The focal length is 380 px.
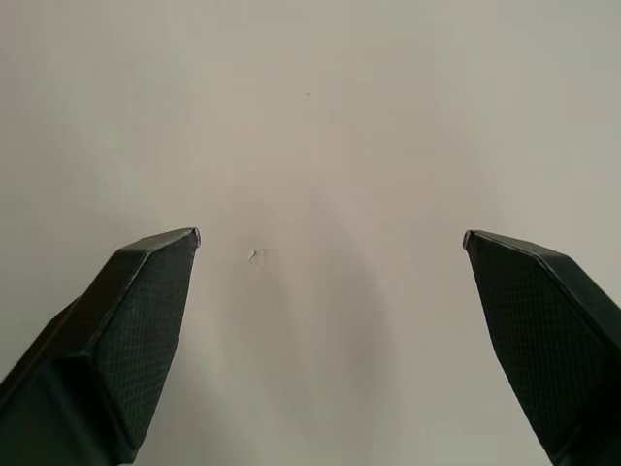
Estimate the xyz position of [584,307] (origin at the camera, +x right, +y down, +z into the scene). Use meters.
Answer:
(0.045, 0.012, 0.061)

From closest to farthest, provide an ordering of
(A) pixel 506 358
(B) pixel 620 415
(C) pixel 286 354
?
1. (B) pixel 620 415
2. (A) pixel 506 358
3. (C) pixel 286 354

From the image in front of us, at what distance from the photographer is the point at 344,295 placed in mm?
138

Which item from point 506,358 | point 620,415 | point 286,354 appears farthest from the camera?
point 286,354

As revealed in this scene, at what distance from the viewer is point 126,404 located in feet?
0.204

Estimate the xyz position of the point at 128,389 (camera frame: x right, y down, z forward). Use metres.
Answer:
(-0.030, 0.026, 0.063)

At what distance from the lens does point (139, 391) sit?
66 mm

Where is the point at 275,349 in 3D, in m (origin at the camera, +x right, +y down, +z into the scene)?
(-0.010, 0.038, 0.124)

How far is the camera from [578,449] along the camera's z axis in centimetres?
6.0

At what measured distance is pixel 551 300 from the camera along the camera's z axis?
0.066m

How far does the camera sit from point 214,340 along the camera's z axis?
11.7 centimetres

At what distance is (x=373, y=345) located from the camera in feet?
0.440

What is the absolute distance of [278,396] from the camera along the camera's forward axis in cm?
11.8

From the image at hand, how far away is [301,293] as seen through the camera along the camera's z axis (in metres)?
0.134

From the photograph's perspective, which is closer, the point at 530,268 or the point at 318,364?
the point at 530,268

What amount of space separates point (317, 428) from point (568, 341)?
0.267 ft

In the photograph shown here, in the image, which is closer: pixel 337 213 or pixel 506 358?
pixel 506 358

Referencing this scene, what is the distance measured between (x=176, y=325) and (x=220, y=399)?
38mm

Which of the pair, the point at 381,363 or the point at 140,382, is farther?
the point at 381,363

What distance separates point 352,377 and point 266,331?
0.033m

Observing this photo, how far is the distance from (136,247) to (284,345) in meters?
0.067

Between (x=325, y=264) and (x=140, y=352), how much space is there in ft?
0.272
